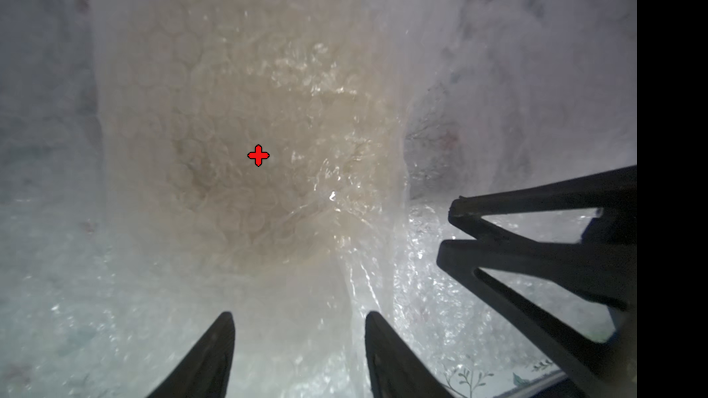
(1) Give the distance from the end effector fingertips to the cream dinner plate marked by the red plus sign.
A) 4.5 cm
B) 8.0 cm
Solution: B
